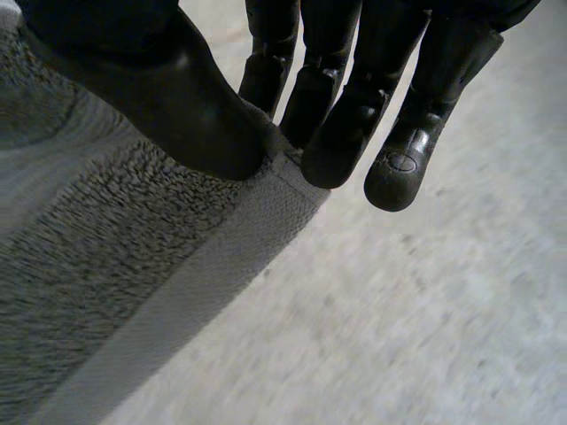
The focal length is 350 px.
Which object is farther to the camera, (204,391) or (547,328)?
(547,328)

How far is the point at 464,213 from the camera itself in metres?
0.673

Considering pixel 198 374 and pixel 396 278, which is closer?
pixel 198 374

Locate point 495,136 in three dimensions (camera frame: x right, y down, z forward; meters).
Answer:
(0.466, -0.158, 0.750)

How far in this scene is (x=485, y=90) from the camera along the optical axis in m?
0.774

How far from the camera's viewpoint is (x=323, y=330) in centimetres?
53.5

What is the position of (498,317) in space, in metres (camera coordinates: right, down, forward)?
(0.399, 0.198, 0.634)

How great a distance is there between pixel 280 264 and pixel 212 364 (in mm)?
172

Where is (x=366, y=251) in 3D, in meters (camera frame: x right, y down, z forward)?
(0.146, 0.072, 0.592)

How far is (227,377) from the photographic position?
47.8 cm

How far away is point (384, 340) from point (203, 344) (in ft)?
0.935

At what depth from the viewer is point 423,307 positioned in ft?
1.953

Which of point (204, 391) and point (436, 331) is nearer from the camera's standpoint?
point (204, 391)

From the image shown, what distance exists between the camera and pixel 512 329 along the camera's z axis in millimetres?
636

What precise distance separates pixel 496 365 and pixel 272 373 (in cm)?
40.8

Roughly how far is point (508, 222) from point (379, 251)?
0.310m

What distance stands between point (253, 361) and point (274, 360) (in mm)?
30

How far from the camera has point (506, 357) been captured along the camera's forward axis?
0.617 meters

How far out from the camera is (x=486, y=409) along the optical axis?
0.578 meters

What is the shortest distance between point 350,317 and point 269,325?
133 millimetres

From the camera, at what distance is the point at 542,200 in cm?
74.3
